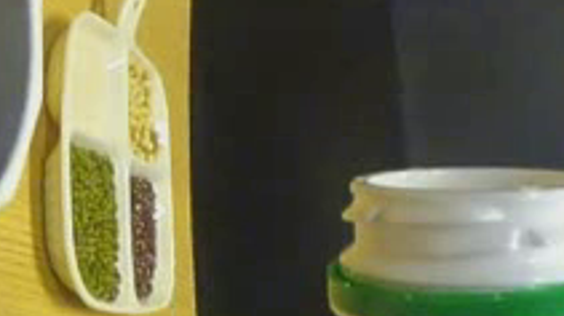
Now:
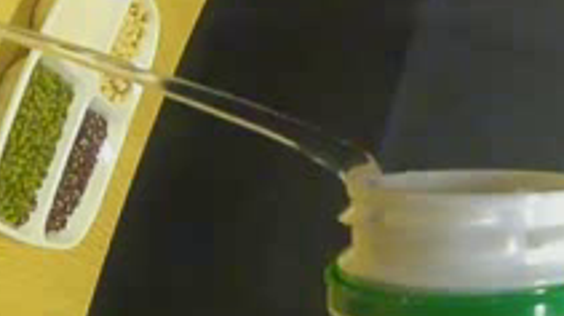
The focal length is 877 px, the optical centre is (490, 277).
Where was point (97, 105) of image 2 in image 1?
[136, 170]
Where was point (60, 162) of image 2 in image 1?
[125, 231]
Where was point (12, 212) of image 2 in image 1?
[102, 290]
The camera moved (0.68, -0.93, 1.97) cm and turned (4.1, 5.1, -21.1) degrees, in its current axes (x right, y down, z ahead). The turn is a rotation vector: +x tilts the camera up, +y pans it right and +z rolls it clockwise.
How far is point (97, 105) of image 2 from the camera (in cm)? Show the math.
In image 1: (136, 170)
Lens distortion: too large to triangulate
Estimated depth ≈ 43.3 cm
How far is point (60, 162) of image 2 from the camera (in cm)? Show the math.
In image 1: (125, 231)
Lens distortion: too large to triangulate
Estimated depth ≈ 40.8 cm
